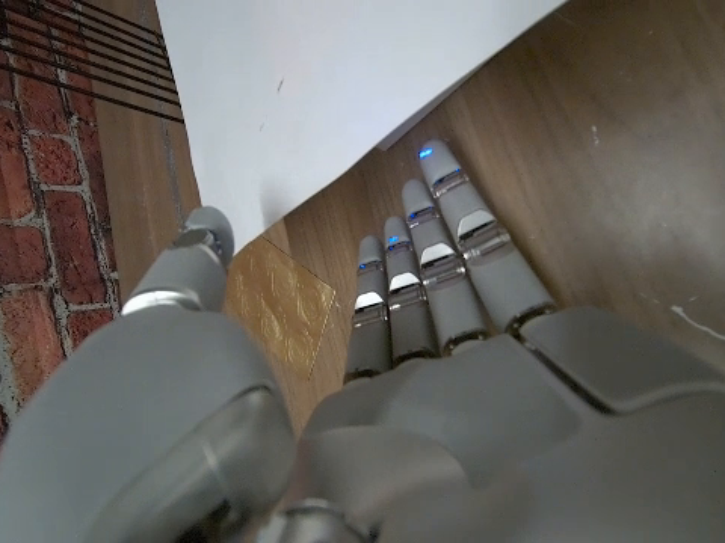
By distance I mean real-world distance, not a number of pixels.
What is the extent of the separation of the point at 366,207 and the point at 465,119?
0.07 m

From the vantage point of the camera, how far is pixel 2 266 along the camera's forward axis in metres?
0.47

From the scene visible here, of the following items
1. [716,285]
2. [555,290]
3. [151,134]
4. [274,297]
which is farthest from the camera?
[151,134]

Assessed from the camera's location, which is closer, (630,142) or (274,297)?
(630,142)

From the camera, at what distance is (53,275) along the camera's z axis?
1.684ft

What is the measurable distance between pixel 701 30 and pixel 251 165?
7.19 inches

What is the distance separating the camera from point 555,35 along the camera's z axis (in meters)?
0.14

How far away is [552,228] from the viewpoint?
0.14 meters

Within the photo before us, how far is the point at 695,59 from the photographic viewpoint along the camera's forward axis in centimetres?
11.6

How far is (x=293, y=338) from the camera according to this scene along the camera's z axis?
0.27 m

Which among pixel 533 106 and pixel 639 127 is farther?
pixel 533 106

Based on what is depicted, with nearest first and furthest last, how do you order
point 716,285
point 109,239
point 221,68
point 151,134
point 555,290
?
point 716,285 < point 555,290 < point 221,68 < point 151,134 < point 109,239

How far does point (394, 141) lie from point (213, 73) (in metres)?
0.11

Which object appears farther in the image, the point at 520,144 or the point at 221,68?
the point at 221,68

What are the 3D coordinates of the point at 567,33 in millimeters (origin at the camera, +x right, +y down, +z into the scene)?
(84, -89, 139)

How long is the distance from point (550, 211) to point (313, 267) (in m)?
0.16

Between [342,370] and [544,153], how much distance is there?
172mm

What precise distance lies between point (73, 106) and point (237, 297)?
1.862 ft

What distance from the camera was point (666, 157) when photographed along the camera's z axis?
120 millimetres

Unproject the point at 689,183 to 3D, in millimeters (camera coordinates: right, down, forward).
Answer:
(113, -28, 117)

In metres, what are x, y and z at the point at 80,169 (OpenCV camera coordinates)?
(-0.486, -0.161, 0.584)

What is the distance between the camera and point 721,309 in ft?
0.37

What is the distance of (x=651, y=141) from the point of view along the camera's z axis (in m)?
0.12
